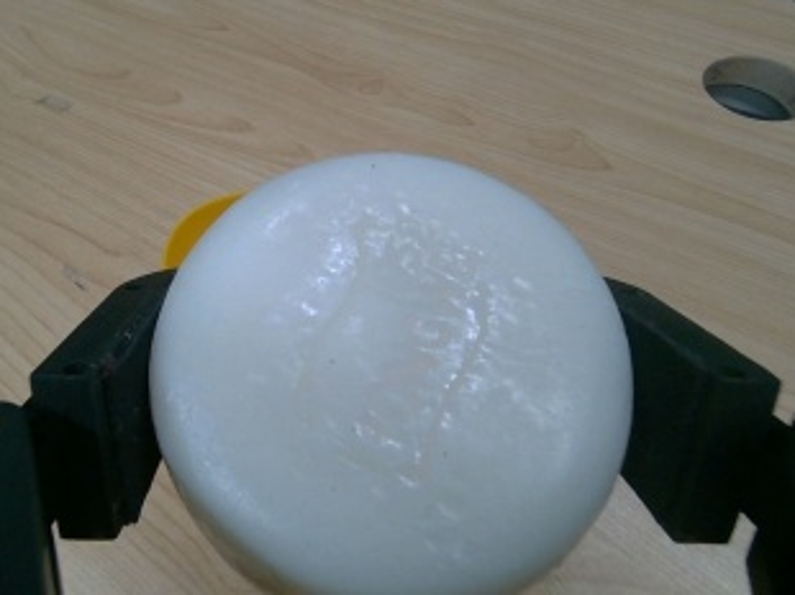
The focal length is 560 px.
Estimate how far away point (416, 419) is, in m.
0.066
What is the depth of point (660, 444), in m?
0.074
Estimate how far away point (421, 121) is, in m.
0.282
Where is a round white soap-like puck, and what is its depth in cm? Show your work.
Pixel: (391, 357)
Edges: (152, 374), (629, 374)
Apparent size = 629 − 152 = 477 px
True size ≈ 6.2 cm
Distance from the camera = focal length × true size / apparent size = 560 × 6.2 / 477 = 7.3 cm
